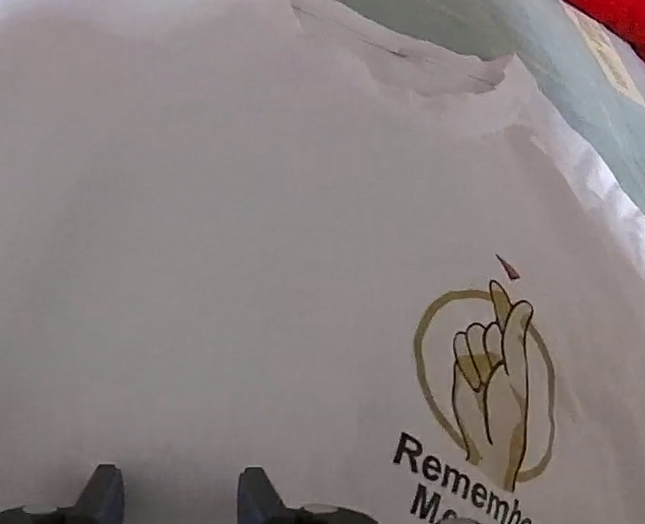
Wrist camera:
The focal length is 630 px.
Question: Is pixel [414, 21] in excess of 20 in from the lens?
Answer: no

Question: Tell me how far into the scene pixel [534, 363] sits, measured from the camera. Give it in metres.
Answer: 0.256 m

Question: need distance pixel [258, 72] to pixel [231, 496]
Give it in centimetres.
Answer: 17.6 cm

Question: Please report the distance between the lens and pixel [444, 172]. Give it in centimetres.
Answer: 29.0 cm

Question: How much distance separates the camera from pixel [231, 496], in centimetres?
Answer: 16.1 cm

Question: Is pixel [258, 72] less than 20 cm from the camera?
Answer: no

